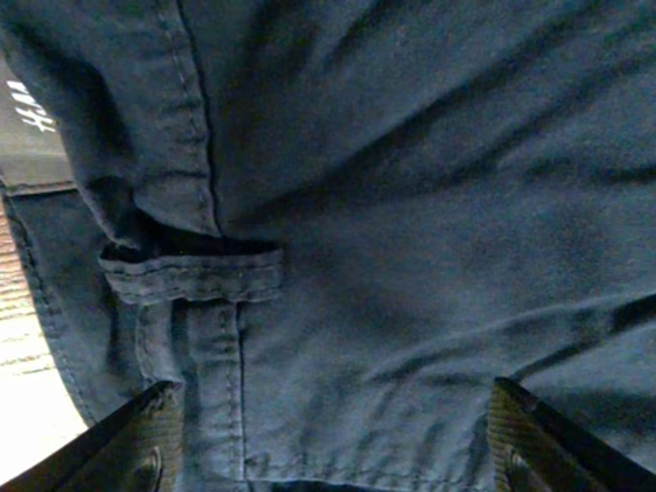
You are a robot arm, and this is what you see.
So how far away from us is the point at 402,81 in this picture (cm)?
The depth is 11.5 cm.
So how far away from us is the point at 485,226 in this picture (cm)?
The depth is 13.1 cm.
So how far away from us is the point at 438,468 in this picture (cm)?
The depth is 15.9 cm.
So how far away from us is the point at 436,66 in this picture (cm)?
The depth is 11.4 cm.
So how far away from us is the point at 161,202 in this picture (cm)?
The depth is 11.6 cm.
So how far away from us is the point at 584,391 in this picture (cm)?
The depth is 15.7 cm.
